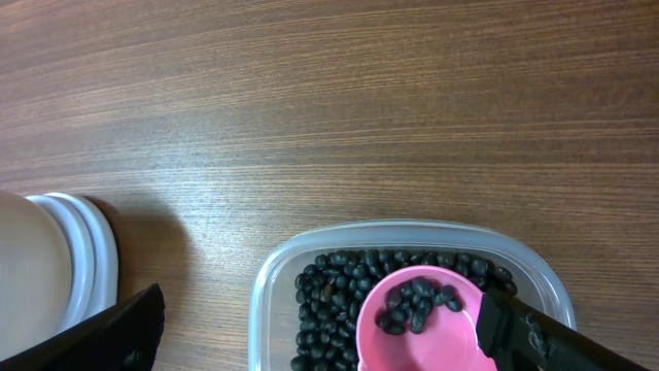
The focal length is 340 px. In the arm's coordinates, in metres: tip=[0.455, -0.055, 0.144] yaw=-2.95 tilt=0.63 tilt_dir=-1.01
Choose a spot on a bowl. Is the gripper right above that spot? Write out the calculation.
Bowl: pixel (413, 235)
Where the gripper would land: (376, 268)
Error right in the picture ≈ 0.024 m
Error up in the picture ≈ 0.020 m
Picture right, in the arm's axes = (cos(yaw), sin(yaw)) = (cos(-2.95), sin(-2.95)) = (-0.982, -0.190)
Picture up, in the arm's axes = (-sin(yaw), cos(yaw)) = (0.190, -0.982)
Move = error right · picture right + error up · picture up = 0.024 · (-0.982, -0.190) + 0.020 · (0.190, -0.982) = (-0.020, -0.024) m
Target = tip + move = (0.455, -0.055) + (-0.020, -0.024) = (0.435, -0.079) m
Length of the move = √((-0.020)² + (-0.024)²) = 0.031 m
Lined up (within 0.02 m)? 0.031 ≥ 0.02, so no
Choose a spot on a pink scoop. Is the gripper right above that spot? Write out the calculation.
Pink scoop: pixel (443, 349)
Where the gripper would land: (376, 268)
Error right in the picture ≈ 0.038 m
Error up in the picture ≈ -0.046 m
Picture right, in the arm's axes = (cos(yaw), sin(yaw)) = (cos(-2.95), sin(-2.95)) = (-0.982, -0.190)
Picture up, in the arm's axes = (-sin(yaw), cos(yaw)) = (0.190, -0.982)
Move = error right · picture right + error up · picture up = 0.038 · (-0.982, -0.190) + (-0.046) · (0.190, -0.982) = (-0.046, 0.038) m
Target = tip + move = (0.455, -0.055) + (-0.046, 0.038) = (0.409, -0.017) m
Length of the move = √((-0.046)² + 0.038²) = 0.060 m
Lined up (within 0.02 m)? 0.060 ≥ 0.02, so no
